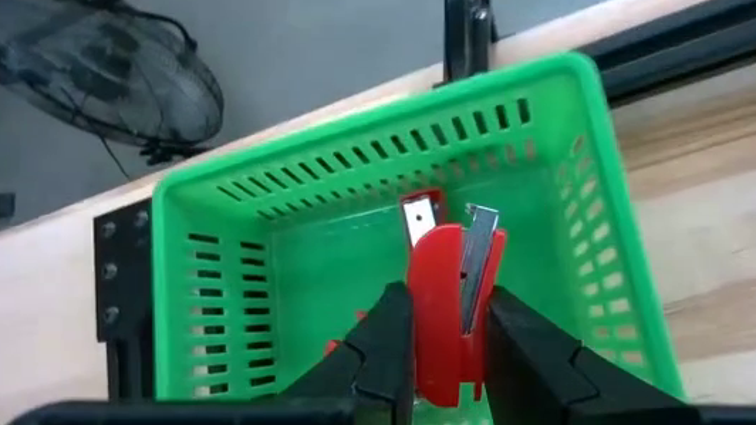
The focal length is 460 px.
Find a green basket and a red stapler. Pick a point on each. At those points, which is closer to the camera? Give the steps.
Green basket: pixel (218, 260), depth ≈ 17.8 cm
Red stapler: pixel (448, 260), depth ≈ 9.8 cm
Depths: 9.8 < 17.8
Closer to the camera: red stapler
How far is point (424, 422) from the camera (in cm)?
16.4
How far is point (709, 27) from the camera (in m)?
0.152
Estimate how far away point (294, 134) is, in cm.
14.9
